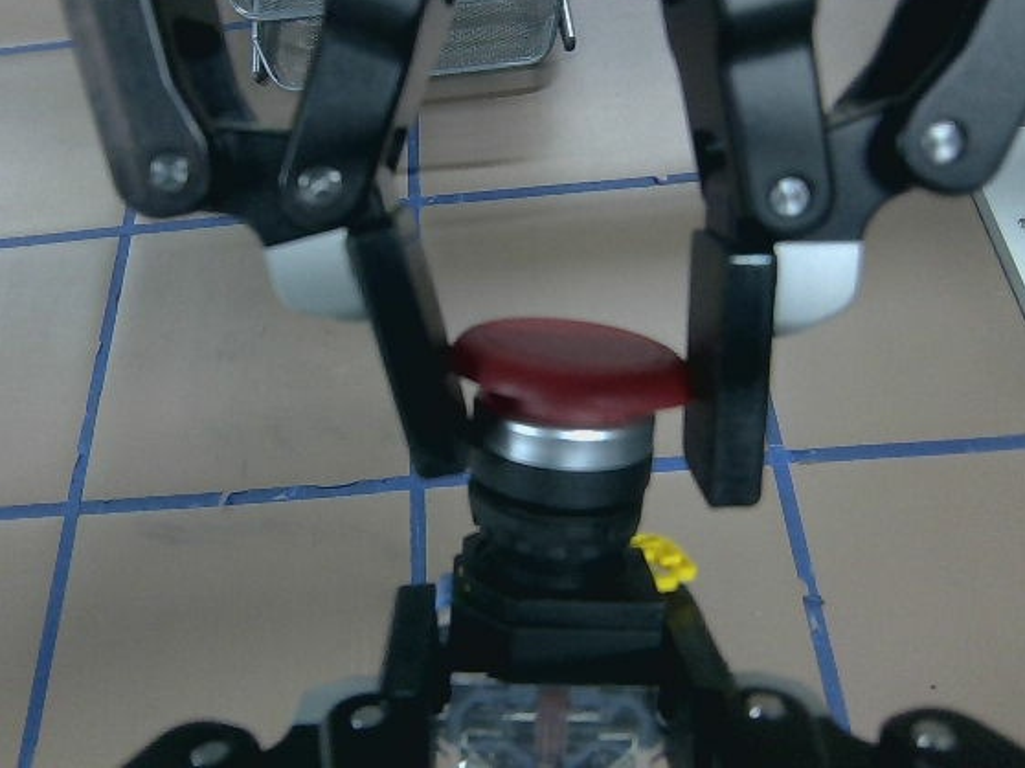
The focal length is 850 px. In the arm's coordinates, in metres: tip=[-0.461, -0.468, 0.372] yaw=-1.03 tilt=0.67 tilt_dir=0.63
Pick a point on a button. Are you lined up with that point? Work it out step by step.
Button: pixel (570, 368)
Spot straight below the gripper: (539, 635)
Offset right in the picture ≈ 0.007 m
Offset up in the picture ≈ 0.027 m
Picture right, in the arm's axes = (cos(yaw), sin(yaw)) = (cos(-1.03), sin(-1.03)) = (0.515, -0.857)
Picture up, in the arm's axes = (-sin(yaw), cos(yaw)) = (0.857, 0.515)
Move = offset right · picture right + offset up · picture up = 0.007 · (0.515, -0.857) + 0.027 · (0.857, 0.515) = (0.027, 0.008) m
Goal = tip + move = (-0.461, -0.468) + (0.027, 0.008) = (-0.434, -0.460) m
Distance to move = √(0.027² + 0.008²) = 0.028 m
Lined up (within 0.02 m)? 0.028 ≥ 0.02, so no
